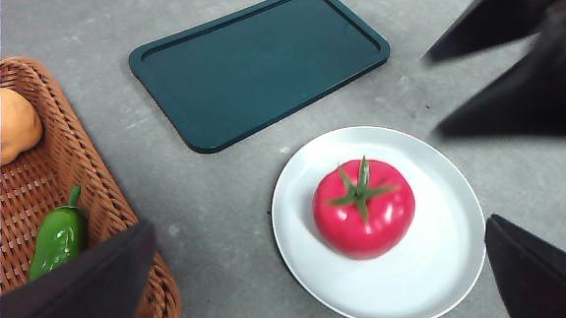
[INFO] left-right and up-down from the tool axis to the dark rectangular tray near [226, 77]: left: 106 mm / down: 54 mm
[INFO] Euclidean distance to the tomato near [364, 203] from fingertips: 238 mm
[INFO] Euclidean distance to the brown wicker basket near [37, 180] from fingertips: 353 mm
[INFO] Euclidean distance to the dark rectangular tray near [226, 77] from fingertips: 389 mm
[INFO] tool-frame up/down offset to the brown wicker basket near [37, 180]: down: 108 mm
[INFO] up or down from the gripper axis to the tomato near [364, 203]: down
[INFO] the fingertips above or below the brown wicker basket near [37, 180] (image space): below
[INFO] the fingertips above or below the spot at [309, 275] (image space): above
